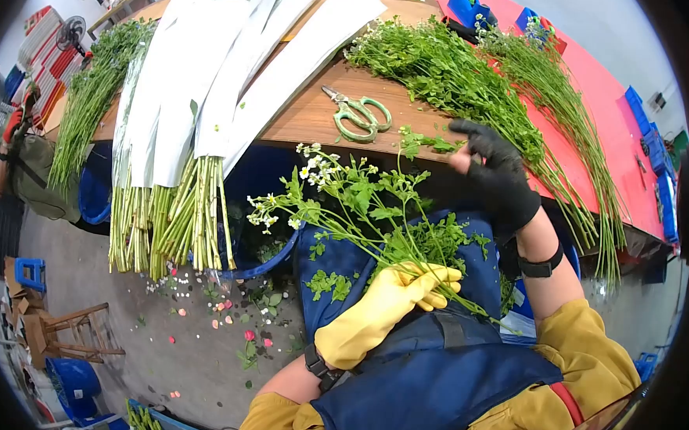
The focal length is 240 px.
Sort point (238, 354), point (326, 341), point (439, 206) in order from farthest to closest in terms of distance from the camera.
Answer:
1. point (238, 354)
2. point (439, 206)
3. point (326, 341)

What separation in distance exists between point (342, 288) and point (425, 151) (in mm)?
303

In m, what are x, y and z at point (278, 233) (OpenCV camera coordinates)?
(-0.293, 0.082, 1.037)

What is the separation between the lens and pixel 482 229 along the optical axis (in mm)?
490

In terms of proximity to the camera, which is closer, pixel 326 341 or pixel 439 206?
pixel 326 341

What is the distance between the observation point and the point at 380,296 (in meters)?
0.301

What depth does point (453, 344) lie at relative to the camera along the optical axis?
0.258 m

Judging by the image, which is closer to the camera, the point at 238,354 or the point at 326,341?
the point at 326,341

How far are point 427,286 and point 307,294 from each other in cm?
27.2

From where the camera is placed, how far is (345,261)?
0.509 m

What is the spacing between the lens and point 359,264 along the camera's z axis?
50.5cm

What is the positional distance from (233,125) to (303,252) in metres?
0.315

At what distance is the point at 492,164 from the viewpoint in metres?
0.240

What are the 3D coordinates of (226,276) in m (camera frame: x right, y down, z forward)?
(-0.316, 0.171, 0.580)

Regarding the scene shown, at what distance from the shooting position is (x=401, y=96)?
428 millimetres

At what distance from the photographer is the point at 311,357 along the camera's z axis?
28.7 cm

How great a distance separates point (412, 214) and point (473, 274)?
0.196 m

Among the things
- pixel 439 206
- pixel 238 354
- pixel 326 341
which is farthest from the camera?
pixel 238 354

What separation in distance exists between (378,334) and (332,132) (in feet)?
1.088

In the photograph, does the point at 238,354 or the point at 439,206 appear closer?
the point at 439,206

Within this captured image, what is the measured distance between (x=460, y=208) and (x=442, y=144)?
21.8 centimetres

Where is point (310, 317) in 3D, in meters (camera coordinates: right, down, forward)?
(-0.067, 0.210, 0.457)

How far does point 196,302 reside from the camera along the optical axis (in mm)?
1024
